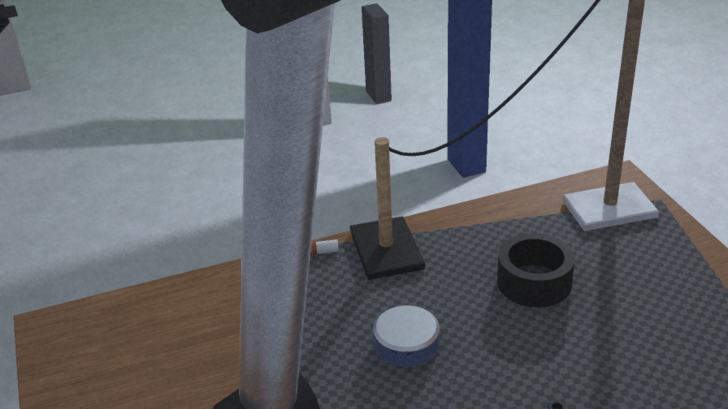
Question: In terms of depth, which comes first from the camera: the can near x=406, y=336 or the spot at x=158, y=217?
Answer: The can near x=406, y=336.

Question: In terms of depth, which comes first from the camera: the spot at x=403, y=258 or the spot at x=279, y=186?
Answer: The spot at x=279, y=186.

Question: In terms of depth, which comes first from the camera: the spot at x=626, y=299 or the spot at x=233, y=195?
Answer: The spot at x=626, y=299.

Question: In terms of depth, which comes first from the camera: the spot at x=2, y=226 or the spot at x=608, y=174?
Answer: The spot at x=608, y=174.

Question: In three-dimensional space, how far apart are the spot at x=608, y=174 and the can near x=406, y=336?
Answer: 1.4 ft.

